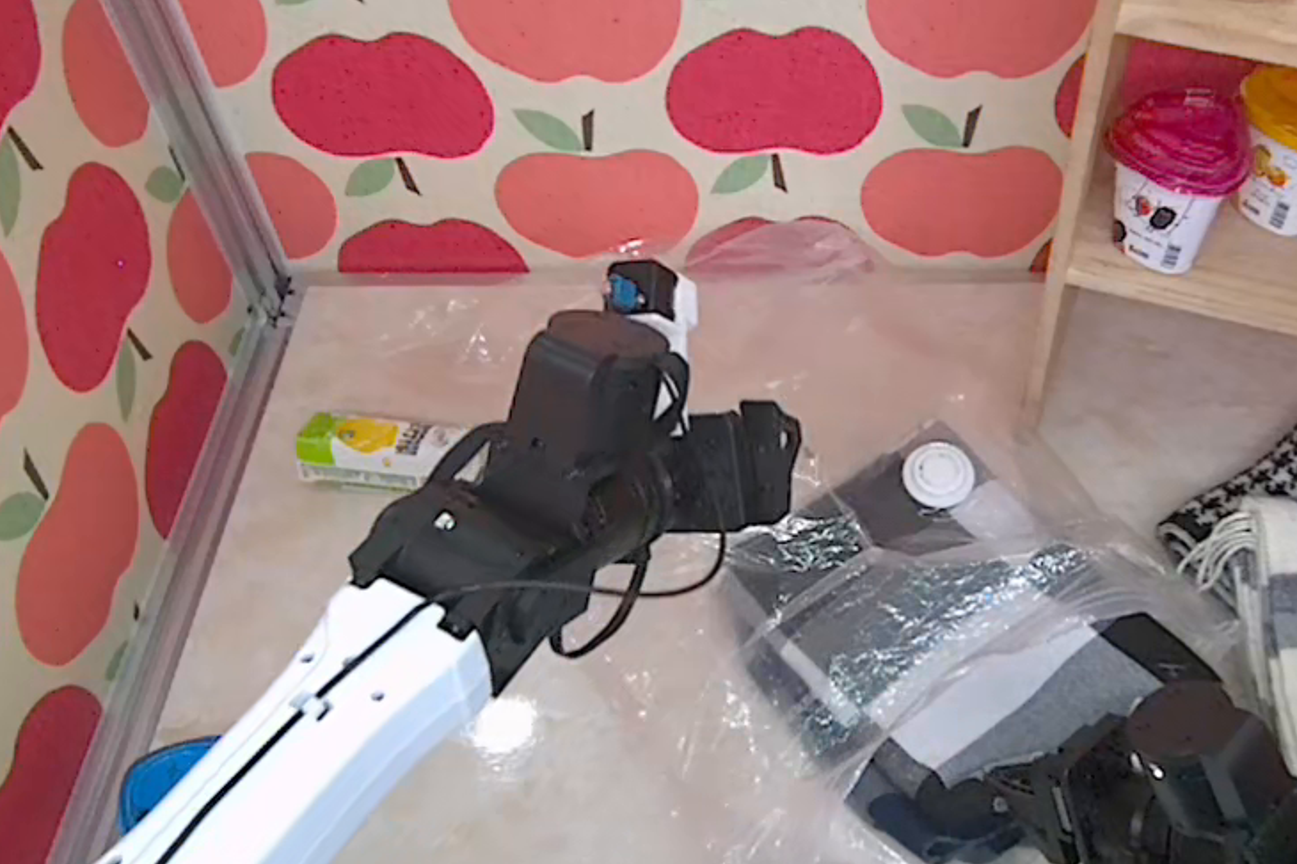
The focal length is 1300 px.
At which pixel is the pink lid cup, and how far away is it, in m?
(1173, 152), 0.868 m
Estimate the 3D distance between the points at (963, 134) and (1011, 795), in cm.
59.9
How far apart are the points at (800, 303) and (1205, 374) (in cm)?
36.9
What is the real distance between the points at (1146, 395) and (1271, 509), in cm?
25.0
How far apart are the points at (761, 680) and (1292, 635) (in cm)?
37.4
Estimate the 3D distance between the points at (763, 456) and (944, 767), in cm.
30.6
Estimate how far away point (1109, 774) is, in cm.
76.4
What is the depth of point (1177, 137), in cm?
87.6
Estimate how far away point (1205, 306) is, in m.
0.934
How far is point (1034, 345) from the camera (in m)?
1.020
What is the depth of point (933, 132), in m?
1.157
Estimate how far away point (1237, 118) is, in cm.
91.6
